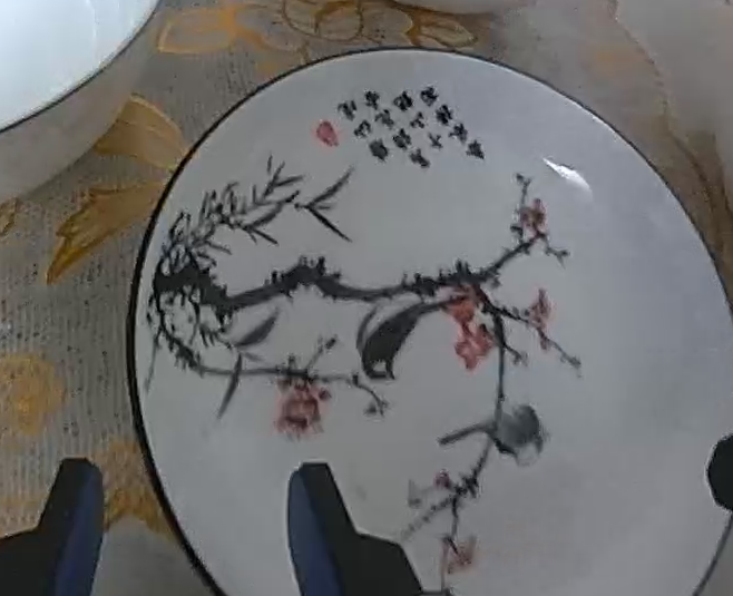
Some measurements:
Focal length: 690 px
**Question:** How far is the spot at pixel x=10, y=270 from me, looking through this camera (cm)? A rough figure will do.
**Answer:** Roughly 17 cm from the viewpoint.

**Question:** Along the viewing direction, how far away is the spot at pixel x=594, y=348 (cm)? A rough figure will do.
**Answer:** Estimated at 20 cm.

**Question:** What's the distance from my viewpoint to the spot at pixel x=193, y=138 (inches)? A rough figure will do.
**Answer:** Estimated at 8 in.

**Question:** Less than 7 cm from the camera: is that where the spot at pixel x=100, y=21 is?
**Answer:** no

